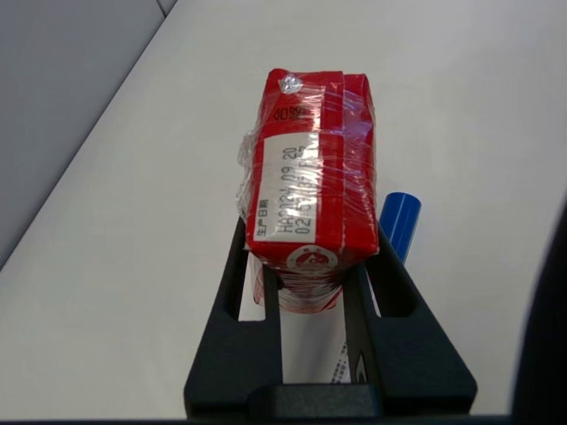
i need the depth for pixel (x=442, y=385)
Report lengths in m. Number only.
0.05
Determine whether pixel (x=111, y=136) is positioned at a distance of less than 0.13 m from the camera. Reply YES or NO.
NO
Figure out whether pixel (x=491, y=262) or pixel (x=504, y=52) is nearer the camera.
pixel (x=491, y=262)
How far back from the lens is pixel (x=9, y=147) (m)? Number only.
0.21
So is pixel (x=103, y=301) further from the camera than 0.4 m, would you say? Reply YES or NO.
NO
